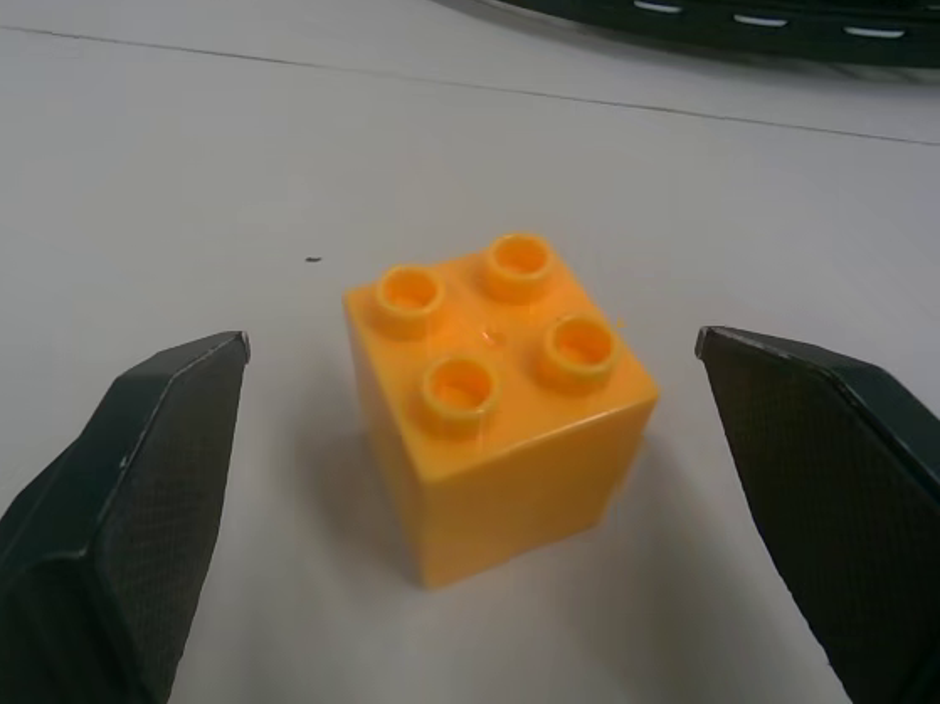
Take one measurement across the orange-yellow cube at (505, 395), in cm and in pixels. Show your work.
Actual span ≈ 4.8 cm
Edges: (454, 261), (560, 537)
Span in pixels = √((560 − 454)² + (537 − 261)²) = 296 px
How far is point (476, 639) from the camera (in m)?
0.101
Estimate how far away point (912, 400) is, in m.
0.066
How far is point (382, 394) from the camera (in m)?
0.093
